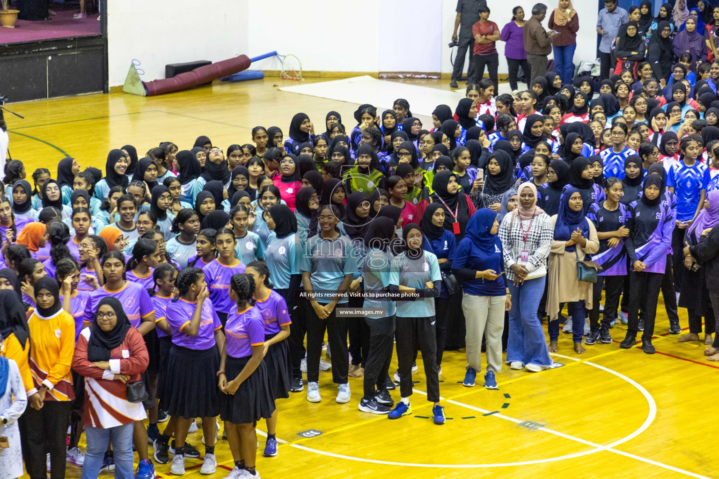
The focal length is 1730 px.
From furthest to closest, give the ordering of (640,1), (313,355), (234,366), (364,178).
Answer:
(640,1) → (364,178) → (313,355) → (234,366)

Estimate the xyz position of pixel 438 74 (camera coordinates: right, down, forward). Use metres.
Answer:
(2.09, -4.36, 45.47)

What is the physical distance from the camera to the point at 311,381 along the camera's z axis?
15328 mm

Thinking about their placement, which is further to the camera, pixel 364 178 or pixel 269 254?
pixel 364 178

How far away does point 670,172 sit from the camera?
64.3ft

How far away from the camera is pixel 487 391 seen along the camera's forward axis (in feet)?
51.6

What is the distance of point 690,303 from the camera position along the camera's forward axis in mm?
18203

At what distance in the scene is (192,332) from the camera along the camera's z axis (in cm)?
1220

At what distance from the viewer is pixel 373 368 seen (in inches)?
577

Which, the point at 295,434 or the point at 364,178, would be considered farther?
the point at 364,178

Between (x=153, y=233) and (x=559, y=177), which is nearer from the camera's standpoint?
(x=153, y=233)

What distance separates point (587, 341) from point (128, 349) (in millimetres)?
7486

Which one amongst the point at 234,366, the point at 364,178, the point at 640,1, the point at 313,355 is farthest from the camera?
the point at 640,1

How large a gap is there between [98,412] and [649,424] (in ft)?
16.9

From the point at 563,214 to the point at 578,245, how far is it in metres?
0.35

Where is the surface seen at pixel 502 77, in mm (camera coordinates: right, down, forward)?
(3659, -4150, 44187)

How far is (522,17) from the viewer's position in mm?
38594

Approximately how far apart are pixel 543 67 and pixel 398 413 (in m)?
24.2

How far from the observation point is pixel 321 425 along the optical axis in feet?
46.9

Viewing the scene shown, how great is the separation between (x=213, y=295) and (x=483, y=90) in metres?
13.3

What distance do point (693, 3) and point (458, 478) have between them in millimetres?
27933

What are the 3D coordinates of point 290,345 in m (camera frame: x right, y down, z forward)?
(-0.63, 0.97, 15.77)

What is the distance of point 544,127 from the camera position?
2175 cm
